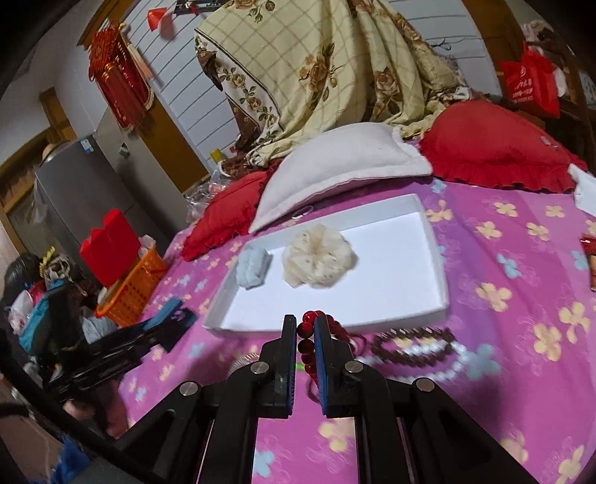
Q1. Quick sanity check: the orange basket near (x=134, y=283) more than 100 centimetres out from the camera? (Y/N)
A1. N

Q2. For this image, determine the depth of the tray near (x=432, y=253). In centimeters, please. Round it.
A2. 24

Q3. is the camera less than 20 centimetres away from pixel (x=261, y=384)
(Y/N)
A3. Y

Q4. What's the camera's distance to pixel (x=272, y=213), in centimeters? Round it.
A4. 52

